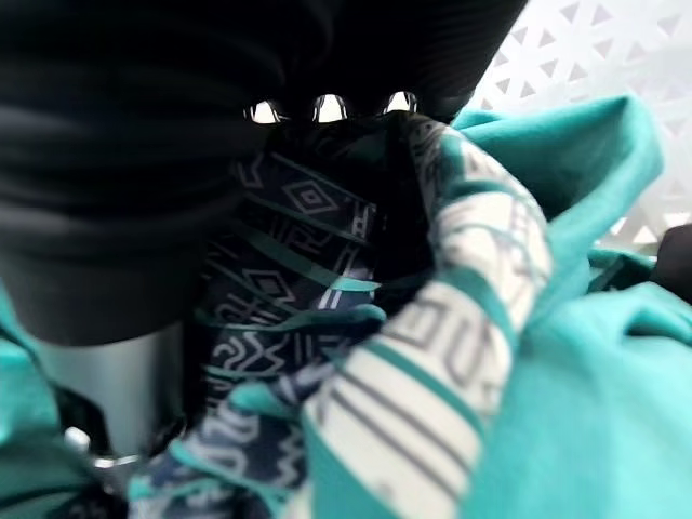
depth at pixel (134, 321): 2.9 inches.
camera range to pixel (497, 328): 2.5 inches.
depth at pixel (660, 466): 2.8 inches.
